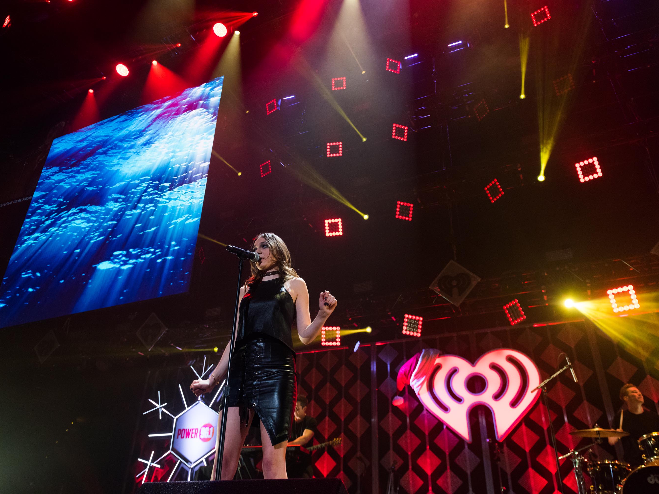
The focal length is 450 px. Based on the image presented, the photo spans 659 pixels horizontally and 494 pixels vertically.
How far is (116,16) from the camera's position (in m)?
5.76

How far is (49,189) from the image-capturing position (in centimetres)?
551

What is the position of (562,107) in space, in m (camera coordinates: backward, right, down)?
(-5.99, 3.04, -1.83)

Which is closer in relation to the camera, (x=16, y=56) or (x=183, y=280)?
(x=183, y=280)

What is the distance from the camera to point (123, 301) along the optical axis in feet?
14.0

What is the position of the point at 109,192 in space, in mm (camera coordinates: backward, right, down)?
(-5016, -2507, -621)

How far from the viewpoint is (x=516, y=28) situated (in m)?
5.12

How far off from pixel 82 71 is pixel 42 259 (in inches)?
126

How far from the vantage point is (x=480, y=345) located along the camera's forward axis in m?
7.13

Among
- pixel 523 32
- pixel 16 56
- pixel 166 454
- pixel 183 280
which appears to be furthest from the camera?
pixel 166 454

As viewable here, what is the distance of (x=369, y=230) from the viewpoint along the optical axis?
24.7 feet

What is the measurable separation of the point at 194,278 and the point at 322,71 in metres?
4.05

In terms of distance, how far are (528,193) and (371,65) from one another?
2941mm

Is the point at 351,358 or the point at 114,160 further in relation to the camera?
the point at 351,358

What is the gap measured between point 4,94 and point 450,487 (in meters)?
9.06

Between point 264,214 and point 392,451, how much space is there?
4.19m

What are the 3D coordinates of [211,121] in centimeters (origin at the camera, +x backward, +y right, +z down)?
(-498, -132, -141)

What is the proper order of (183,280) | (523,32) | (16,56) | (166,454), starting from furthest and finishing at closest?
1. (166,454)
2. (16,56)
3. (523,32)
4. (183,280)

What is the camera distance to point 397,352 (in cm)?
759

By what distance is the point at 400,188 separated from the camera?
6328mm

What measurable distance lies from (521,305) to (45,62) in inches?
302

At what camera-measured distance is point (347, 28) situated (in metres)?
5.72
